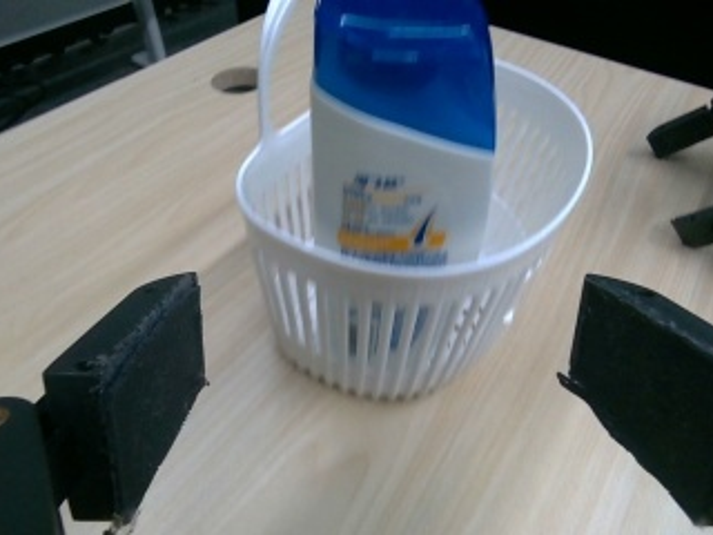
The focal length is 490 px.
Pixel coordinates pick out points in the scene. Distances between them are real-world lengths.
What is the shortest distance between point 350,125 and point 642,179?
29.8 centimetres

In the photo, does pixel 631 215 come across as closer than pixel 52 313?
No

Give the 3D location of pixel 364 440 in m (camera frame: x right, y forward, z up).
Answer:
(0.003, 0.218, -0.078)

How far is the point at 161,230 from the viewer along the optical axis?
0.980ft

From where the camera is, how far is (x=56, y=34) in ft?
5.813

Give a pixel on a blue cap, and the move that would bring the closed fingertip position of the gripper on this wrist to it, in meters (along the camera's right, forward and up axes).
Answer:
(408, 72), offset (0.006, 0.008, 0.057)

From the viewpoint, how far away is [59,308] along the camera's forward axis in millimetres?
257

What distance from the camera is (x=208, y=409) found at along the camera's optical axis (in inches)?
8.81

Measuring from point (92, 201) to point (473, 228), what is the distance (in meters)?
0.263

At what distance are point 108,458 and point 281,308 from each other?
5.30 inches

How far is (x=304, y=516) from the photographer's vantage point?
19.6 centimetres

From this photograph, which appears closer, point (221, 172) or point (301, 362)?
point (301, 362)

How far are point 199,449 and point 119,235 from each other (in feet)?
0.497

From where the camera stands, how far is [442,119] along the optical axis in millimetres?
130

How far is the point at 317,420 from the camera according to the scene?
0.731 feet

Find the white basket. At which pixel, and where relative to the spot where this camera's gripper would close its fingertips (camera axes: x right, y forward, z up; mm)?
(529, 190), offset (80, 133, 47)

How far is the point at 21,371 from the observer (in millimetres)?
232

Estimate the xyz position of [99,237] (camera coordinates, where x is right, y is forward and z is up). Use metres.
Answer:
(-0.159, 0.293, 0.018)

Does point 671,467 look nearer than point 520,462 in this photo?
Yes
